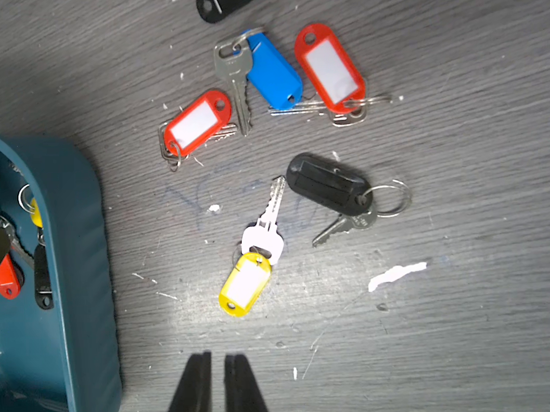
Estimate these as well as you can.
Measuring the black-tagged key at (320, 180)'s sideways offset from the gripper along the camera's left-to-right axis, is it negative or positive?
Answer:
positive
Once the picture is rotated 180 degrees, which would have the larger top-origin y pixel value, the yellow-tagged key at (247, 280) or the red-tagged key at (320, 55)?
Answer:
the red-tagged key
